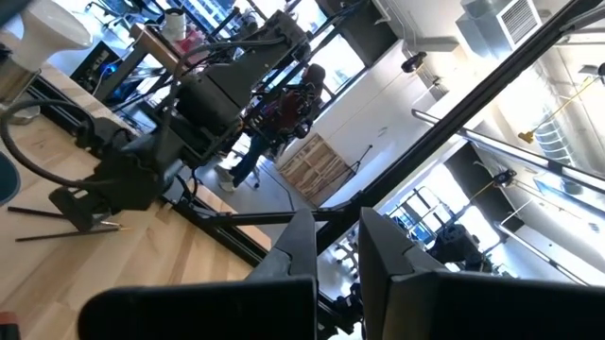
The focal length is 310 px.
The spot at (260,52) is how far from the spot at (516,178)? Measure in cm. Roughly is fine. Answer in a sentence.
The segment joining the spot at (516,178) and the spot at (260,52) has a length of 520 cm.
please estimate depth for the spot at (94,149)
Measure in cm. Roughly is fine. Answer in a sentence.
The z-distance from the camera to the spot at (94,149) is 37 cm.
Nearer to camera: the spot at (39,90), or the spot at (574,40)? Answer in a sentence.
The nearer to the camera, of the spot at (39,90) and the spot at (574,40), is the spot at (39,90).
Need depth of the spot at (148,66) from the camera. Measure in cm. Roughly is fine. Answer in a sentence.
The camera's distance to the spot at (148,66) comes out to 245 cm.
